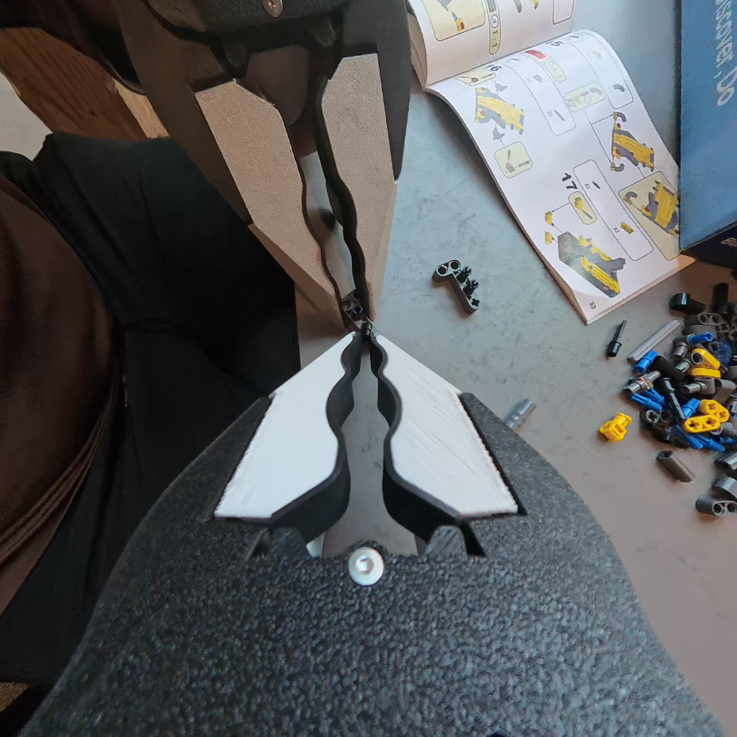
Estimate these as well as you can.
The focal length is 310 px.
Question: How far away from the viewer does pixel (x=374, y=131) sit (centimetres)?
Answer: Maybe 12.0 cm.

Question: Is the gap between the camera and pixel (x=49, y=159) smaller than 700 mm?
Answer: Yes

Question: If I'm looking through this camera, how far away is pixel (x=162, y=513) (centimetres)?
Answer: That's 6.3 cm.

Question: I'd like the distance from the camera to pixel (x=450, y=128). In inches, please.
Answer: Estimated at 7.9 in.

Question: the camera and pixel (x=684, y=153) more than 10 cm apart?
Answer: Yes

